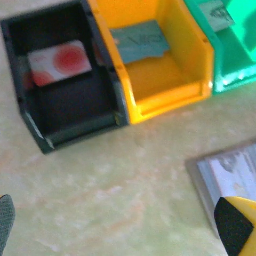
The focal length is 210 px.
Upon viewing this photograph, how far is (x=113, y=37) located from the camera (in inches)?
13.20

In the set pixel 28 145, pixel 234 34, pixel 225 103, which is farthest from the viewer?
pixel 234 34

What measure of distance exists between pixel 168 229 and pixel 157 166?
8.1 centimetres

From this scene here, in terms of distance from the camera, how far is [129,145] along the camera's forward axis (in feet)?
0.99

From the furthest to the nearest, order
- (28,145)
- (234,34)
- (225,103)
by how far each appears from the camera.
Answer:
1. (234,34)
2. (225,103)
3. (28,145)

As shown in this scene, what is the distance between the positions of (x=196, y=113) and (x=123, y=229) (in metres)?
0.19

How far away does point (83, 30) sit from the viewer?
29.5 cm

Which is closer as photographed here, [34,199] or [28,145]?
[34,199]

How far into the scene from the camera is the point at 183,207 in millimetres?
282

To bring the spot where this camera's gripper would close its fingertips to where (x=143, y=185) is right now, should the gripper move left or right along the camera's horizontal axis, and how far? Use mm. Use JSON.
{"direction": "right", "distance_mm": 27}

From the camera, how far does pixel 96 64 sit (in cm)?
32.6

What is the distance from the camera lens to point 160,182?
29.0 centimetres

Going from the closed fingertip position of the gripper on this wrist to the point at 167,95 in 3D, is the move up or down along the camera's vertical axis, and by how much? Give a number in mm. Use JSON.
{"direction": "up", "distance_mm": 72}

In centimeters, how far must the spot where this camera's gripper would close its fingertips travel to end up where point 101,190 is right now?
19.7

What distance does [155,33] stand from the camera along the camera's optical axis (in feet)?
1.13

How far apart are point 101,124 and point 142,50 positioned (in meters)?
0.14

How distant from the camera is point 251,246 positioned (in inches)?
2.91

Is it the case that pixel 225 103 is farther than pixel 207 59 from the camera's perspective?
Yes

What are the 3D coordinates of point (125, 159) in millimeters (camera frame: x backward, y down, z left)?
(-296, 44, 4)

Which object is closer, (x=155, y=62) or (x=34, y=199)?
(x=34, y=199)

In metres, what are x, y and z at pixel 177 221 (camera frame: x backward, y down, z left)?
(-0.277, 0.121, -0.064)

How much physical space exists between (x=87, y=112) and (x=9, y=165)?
0.13 metres

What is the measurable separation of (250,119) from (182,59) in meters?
0.14

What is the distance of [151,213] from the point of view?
0.28 m

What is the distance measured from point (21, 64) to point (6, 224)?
239mm

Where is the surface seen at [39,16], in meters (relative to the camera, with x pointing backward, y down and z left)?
(-0.270, -0.149, 0.119)

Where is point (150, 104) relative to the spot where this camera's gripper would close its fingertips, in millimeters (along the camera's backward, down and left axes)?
(-182, -61, -35)
